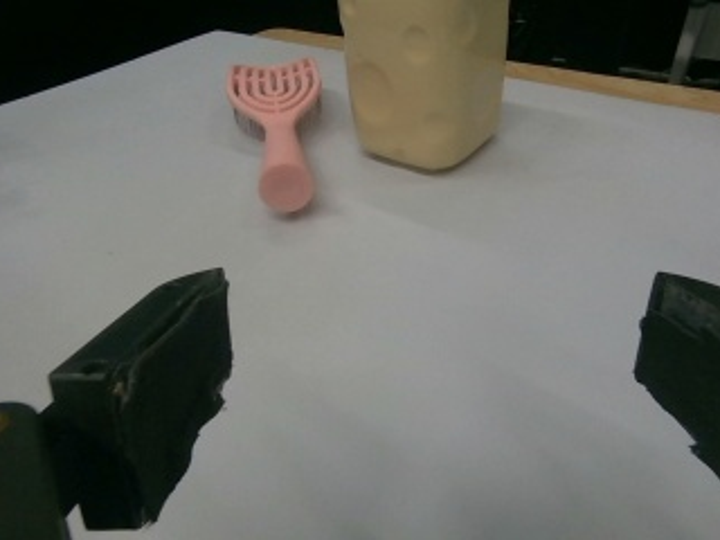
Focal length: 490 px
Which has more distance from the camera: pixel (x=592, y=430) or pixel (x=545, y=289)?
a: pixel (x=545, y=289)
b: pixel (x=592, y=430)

a

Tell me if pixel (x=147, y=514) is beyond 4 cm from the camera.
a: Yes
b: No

a

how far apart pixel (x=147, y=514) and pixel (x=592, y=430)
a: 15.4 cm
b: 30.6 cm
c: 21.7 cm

a

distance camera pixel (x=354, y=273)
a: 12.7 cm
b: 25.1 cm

b

